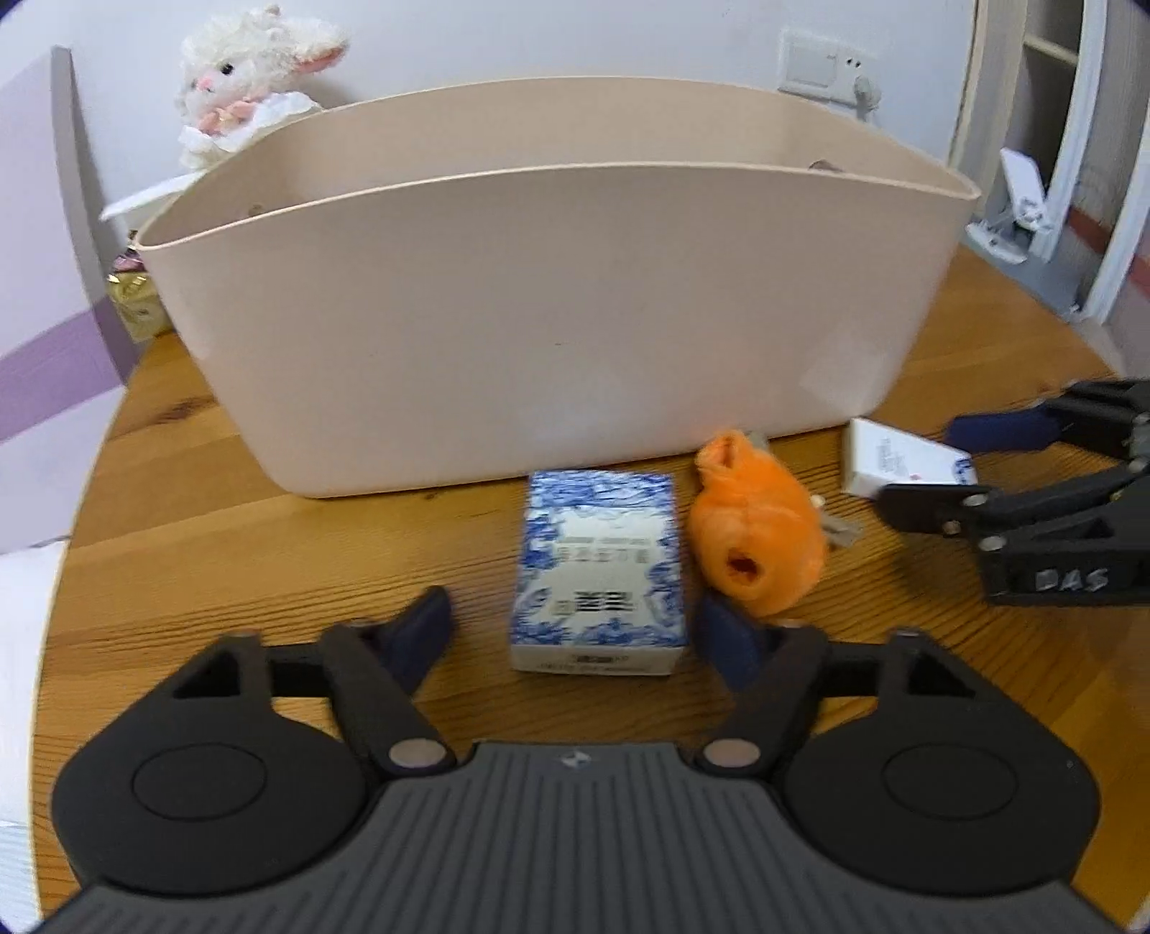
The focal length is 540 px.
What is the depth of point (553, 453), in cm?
18.7
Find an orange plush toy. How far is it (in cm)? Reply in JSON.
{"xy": [752, 523], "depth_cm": 15.6}
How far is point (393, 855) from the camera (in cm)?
4.2
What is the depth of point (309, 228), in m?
0.104
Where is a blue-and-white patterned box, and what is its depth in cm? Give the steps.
Position in the image: (596, 588)
Endpoints: (518, 572), (680, 572)
Span in the image = 680 - 518 = 162 px
Actual span: about 4.7 cm
Depth = focal length * actual span / span in the image = 540 * 4.7 / 162 = 15.7 cm
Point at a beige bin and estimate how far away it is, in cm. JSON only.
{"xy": [465, 283], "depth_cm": 12.5}
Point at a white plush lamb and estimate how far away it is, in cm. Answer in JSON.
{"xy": [237, 76], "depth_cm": 27.0}
